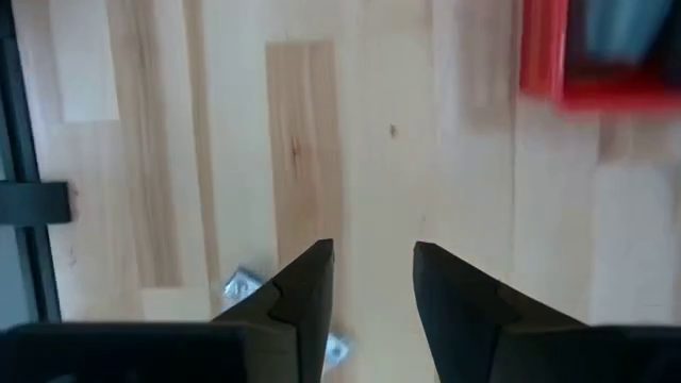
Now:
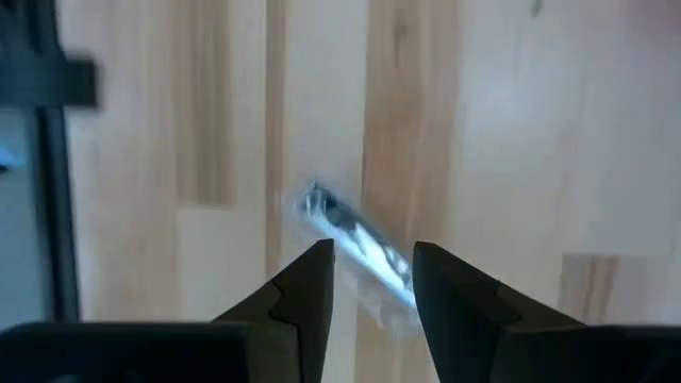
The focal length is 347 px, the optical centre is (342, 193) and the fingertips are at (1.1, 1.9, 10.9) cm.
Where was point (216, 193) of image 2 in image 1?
[169, 277]
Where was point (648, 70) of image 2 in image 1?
[475, 173]
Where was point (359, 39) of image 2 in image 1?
[266, 159]
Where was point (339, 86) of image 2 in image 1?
[254, 194]
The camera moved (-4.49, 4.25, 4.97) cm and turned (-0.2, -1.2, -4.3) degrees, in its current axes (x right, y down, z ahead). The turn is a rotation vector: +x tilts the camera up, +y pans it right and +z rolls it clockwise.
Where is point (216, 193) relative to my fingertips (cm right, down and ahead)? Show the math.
In image 1: (169, 277)
Lens distortion: small
Corrected for the turn = (169, 277) rotated by (0.2, 1.2, 4.3) degrees = (172, 262)
Parallax in y = 262 - 193 = 69 px
Pixels from centre = 262 - 193 = 69 px
Depth = (focal length × move down - pixels from centre × move ahead) / parallax = (347 × 4.25 - 69 × 4.97) / 69 = (1474.75 - 342.93) / 69 = 1131.82 / 69 = 16.4 cm
Right of the camera = (x - centre x) × depth / focal length = (216 - 342) × 16.4 / 347 = -6.0 cm
Down from the camera = (y - centre y) × depth / focal length = (193 - 193) × 16.4 / 347 = 0.0 cm
Offset = (right, down, depth) - fingertips = (-6.0, 0.0, 16.4) - (1.1, 1.9, 10.9) = (-7.1, -1.9, 5.5) cm
Between the fingers? no
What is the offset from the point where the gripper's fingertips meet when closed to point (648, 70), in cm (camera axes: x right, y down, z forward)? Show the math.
In image 1: (475, 173)
Lens distortion: small
Corrected for the turn = (475, 173) rotated by (0.2, 1.2, 4.3) degrees = (485, 182)
Parallax in x = 485 - 648 = -163 px
Pixels from centre = 485 - 342 = 143 px
Depth = (focal length × move right - pixels from centre × move ahead) / parallax = (347 × (-4.49) - 143 × 4.97) / (-163) = (-1558.03 - 710.71) / (-163) = -2268.74 / (-163) = 13.9 cm
Right of the camera ≈ 12.4 cm
Down from the camera ≈ -5.0 cm
Offset = (right, down, depth) - fingertips = (12.4, -5.0, 13.9) - (1.1, 1.9, 10.9) = (11.3, -6.9, 3.0) cm
Between the fingers? no
